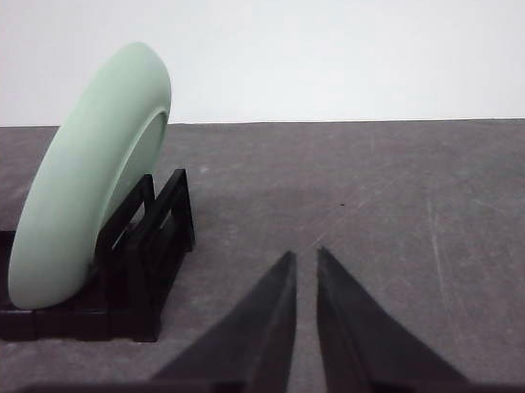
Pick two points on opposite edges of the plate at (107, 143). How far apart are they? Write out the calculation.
Physical size ≈ 17.8 cm
Edges: (13, 303), (160, 58)
Size in the image = sqrt((160 - 13)^2 + (303 - 58)^2) = 286 px
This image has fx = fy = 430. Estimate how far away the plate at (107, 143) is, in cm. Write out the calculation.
Depth = focal length * physical size / size in the image = 430 * 17.8 / 286 = 26.8 cm
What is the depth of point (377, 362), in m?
0.072
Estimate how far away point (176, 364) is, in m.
0.072
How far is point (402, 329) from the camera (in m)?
0.083
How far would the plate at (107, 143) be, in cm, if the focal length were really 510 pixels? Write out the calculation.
Depth = focal length * physical size / size in the image = 510 * 17.8 / 286 = 31.7 cm
